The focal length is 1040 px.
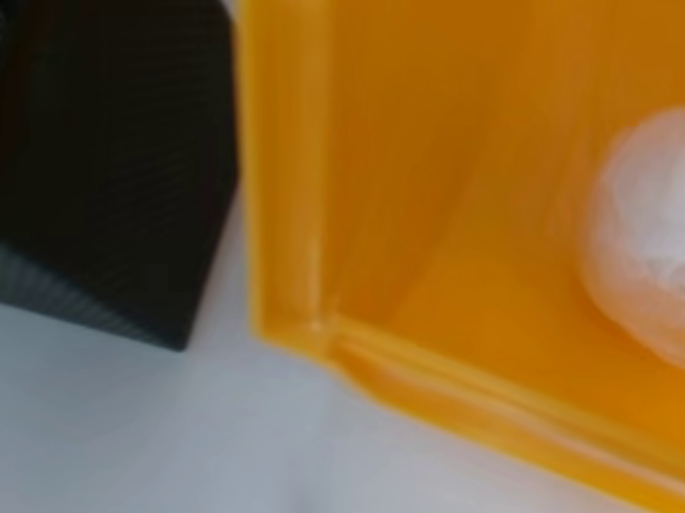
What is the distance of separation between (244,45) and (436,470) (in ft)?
0.409

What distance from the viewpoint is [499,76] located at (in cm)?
24.7

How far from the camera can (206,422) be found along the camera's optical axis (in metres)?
0.242

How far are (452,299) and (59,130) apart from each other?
0.105 meters

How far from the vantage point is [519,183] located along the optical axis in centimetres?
24.4

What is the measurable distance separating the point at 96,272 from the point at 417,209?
0.220 ft

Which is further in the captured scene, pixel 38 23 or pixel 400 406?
pixel 400 406

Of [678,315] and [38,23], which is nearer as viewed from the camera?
[38,23]

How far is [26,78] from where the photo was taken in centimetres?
15.4

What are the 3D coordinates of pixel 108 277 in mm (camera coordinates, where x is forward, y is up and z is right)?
(198, -4, -44)

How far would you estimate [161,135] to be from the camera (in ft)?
0.672

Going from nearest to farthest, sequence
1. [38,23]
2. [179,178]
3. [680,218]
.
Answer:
[38,23]
[680,218]
[179,178]

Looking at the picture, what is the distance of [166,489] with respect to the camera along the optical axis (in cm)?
24.0

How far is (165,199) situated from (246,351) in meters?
0.048

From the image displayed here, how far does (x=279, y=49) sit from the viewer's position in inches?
5.43

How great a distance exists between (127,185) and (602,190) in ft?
0.298

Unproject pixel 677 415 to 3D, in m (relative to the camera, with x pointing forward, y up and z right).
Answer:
(0.224, -0.033, 0.070)

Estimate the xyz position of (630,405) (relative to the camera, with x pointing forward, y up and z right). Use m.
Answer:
(0.227, -0.031, 0.061)

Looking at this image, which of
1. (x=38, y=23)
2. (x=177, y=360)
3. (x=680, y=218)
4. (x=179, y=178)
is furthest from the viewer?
(x=177, y=360)

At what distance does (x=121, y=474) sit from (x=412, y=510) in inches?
2.64

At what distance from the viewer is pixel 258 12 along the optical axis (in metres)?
0.133

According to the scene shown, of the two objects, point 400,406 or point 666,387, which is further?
point 666,387

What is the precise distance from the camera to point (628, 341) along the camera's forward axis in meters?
0.231
